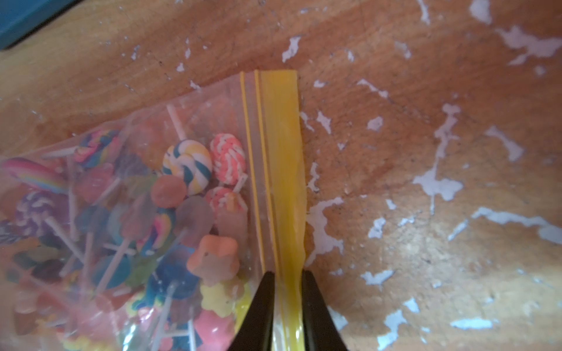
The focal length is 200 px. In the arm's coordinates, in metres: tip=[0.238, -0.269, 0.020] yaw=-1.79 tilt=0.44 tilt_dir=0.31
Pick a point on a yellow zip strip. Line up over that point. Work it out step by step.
Yellow zip strip: pixel (260, 237)
Where the gripper would land: (286, 275)
Error right in the image ≈ -0.013 m
Error up in the image ≈ 0.018 m
Image right, in the arm's axes = (cos(yaw), sin(yaw)) = (cos(-1.79), sin(-1.79)) = (-0.217, -0.976)
Image up, in the arm's axes = (-sin(yaw), cos(yaw)) = (0.976, -0.217)
Move = error right × image right + error up × image up = -0.013 × (-0.217, -0.976) + 0.018 × (0.976, -0.217) = (0.020, 0.009) m
Goal = tip + move = (0.238, -0.269) + (0.020, 0.009) = (0.258, -0.260) m
Length of the move = √(0.020² + 0.009²) = 0.022 m
Lined up before the move (within 0.02 m)? 0.022 ≥ 0.02, so no
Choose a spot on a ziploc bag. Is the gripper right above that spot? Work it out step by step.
Ziploc bag: pixel (194, 178)
Where the gripper would land: (286, 275)
Error right in the image ≈ -0.047 m
Error up in the image ≈ 0.046 m
Image right, in the arm's axes = (cos(yaw), sin(yaw)) = (cos(-1.79), sin(-1.79)) = (-0.217, -0.976)
Image up, in the arm's axes = (-sin(yaw), cos(yaw)) = (0.976, -0.217)
Move = error right × image right + error up × image up = -0.047 × (-0.217, -0.976) + 0.046 × (0.976, -0.217) = (0.055, 0.036) m
Goal = tip + move = (0.238, -0.269) + (0.055, 0.036) = (0.293, -0.233) m
Length of the move = √(0.055² + 0.036²) = 0.066 m
Lined up (within 0.02 m)? 0.066 ≥ 0.02, so no
